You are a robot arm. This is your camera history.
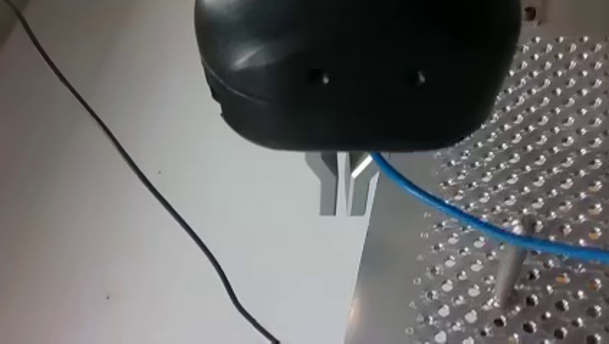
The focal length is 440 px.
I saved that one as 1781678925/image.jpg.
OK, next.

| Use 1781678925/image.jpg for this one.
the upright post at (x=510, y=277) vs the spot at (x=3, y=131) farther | The spot at (x=3, y=131). |
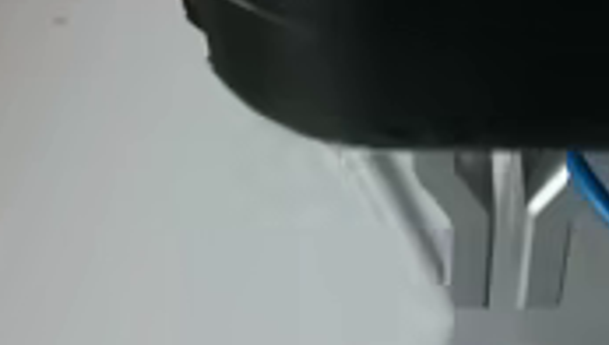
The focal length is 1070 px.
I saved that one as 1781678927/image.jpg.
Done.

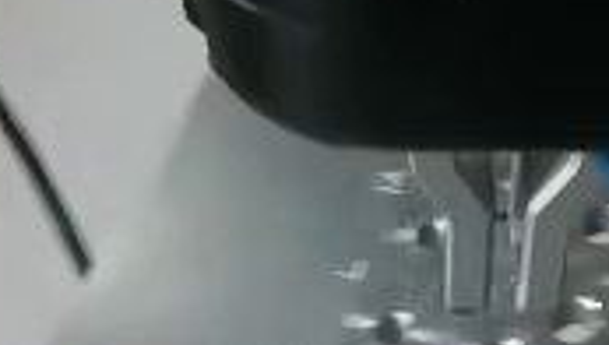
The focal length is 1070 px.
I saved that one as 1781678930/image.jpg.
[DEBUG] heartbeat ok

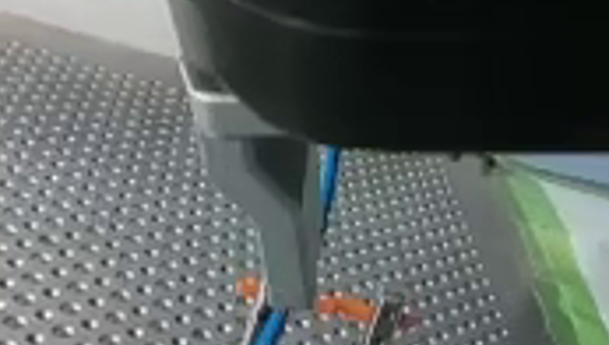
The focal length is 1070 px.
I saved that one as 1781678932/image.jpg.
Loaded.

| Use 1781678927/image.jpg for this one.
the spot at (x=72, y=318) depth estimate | 26.0cm. |
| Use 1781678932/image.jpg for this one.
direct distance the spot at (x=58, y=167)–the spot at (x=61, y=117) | 7.4cm. |
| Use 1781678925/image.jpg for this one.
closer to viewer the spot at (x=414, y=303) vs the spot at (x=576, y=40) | The spot at (x=414, y=303). |
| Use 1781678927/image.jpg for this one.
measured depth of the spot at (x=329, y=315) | 23.2cm. |
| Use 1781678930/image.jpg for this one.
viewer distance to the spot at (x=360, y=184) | 20.8cm. |
